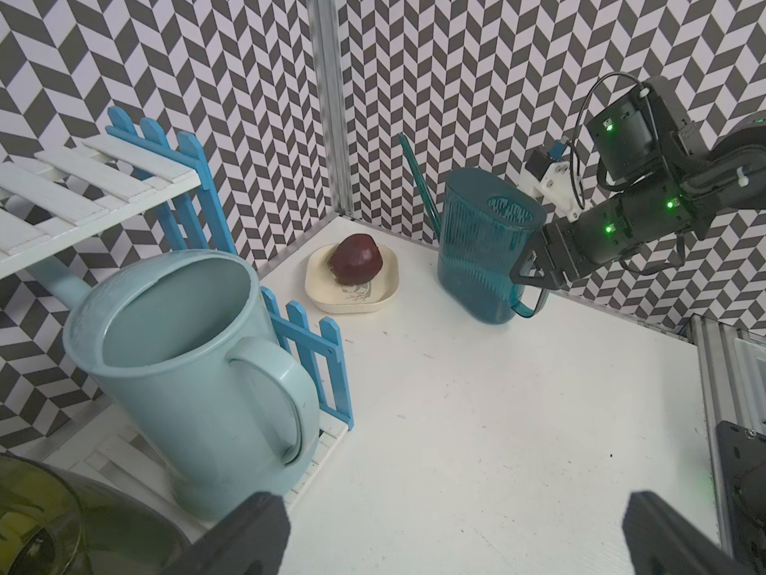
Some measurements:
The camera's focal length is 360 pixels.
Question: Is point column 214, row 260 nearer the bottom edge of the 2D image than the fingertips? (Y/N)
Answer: N

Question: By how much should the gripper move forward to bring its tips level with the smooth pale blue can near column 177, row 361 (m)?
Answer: 0.105 metres

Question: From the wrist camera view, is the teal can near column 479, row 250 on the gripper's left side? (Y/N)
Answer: N

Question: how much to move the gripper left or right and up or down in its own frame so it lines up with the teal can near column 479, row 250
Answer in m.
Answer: Right 0.088 metres; down 0.109 metres

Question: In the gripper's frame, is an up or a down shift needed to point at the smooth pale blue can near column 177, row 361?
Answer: Down

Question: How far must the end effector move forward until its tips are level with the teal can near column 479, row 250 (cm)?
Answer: 40.7 centimetres

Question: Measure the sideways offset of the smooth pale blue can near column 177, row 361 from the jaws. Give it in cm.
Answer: Left 13.9 centimetres

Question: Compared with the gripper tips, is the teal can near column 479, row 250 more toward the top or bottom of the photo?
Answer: Top

